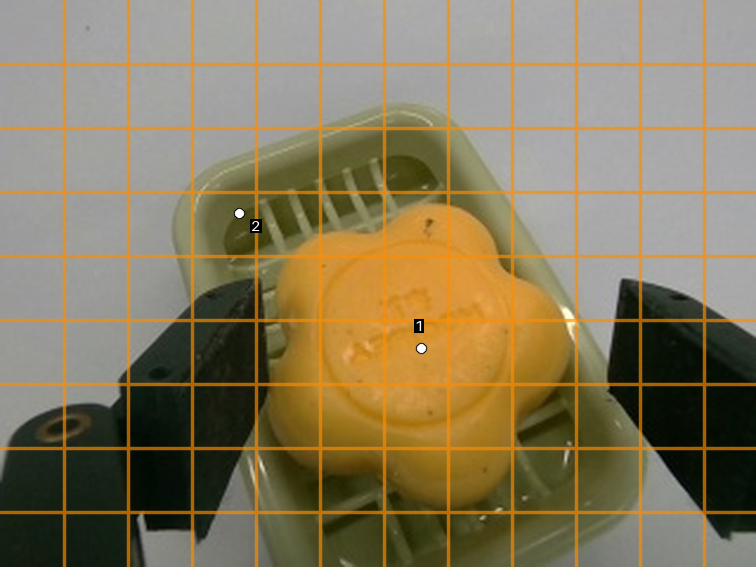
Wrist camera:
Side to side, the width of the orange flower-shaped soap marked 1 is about 59 mm.
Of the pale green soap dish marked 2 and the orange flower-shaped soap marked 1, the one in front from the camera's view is the orange flower-shaped soap.
